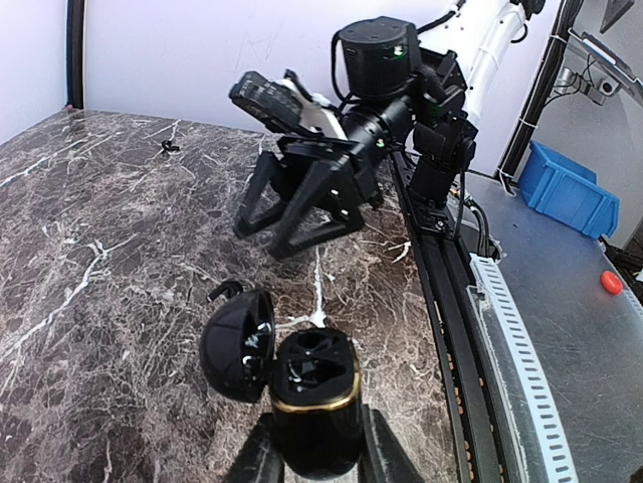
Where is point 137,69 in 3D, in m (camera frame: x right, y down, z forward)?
(-0.384, -0.377, 0.619)

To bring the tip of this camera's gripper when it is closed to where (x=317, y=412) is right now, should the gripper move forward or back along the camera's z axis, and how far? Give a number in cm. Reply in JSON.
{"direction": "back", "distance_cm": 2.5}

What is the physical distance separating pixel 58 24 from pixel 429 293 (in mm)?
860

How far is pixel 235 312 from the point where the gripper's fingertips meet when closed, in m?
0.046

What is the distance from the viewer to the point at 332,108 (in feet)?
0.839

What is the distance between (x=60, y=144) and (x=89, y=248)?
0.303 meters

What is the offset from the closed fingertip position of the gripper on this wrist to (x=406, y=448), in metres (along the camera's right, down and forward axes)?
(0.064, 0.093, 0.119)

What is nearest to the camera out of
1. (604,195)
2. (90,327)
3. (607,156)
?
(90,327)

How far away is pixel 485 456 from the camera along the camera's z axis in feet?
0.687

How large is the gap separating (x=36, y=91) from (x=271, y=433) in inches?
31.47

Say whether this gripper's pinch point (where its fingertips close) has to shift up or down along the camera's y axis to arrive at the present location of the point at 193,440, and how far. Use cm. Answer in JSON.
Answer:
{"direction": "down", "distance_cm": 7.3}

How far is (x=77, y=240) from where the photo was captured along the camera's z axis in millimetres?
301

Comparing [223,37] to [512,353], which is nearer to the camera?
[512,353]

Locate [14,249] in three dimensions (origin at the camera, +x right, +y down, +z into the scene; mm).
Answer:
(-313, 6, 267)

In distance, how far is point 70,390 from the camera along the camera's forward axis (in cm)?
18.7

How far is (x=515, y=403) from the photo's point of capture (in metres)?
0.250

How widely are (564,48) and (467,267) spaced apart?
53.3cm

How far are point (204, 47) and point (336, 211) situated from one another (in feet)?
1.764

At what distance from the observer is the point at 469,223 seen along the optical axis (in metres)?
0.500

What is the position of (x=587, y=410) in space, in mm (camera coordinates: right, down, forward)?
(281, 171, 246)

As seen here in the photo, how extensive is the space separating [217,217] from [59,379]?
0.243 m

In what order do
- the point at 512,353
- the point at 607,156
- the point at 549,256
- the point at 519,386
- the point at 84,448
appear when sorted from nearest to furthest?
the point at 84,448
the point at 519,386
the point at 512,353
the point at 549,256
the point at 607,156

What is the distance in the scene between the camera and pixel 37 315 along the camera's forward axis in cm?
22.2

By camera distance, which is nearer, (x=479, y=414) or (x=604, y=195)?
(x=479, y=414)

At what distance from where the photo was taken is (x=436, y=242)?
439mm

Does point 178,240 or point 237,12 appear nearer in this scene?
point 178,240

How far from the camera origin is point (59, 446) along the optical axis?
15.4 centimetres
